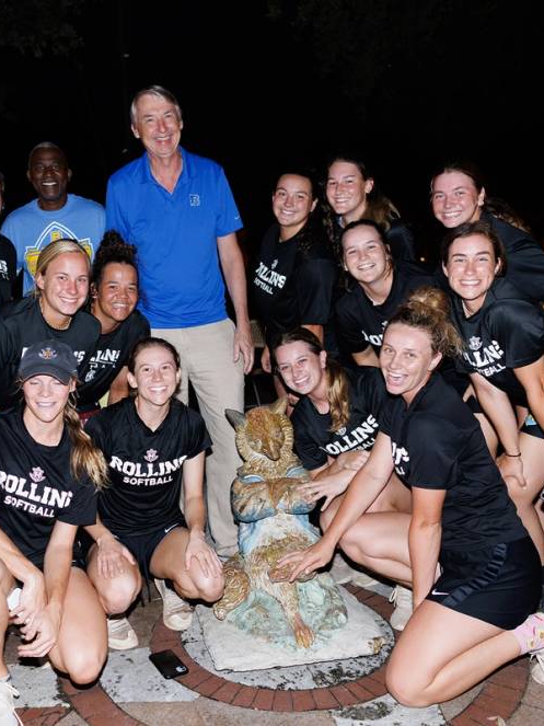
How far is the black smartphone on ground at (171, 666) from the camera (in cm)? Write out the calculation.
Endpoints: (157, 651), (179, 677)
True size ≈ 17.9 cm
Size in the image = sqrt((179 - 157)^2 + (677 - 651)^2) = 34 px
Focal length ≈ 770 px
Distance from the camera = focal length * true size / size in the image = 770 * 17.9 / 34 = 405.4 cm
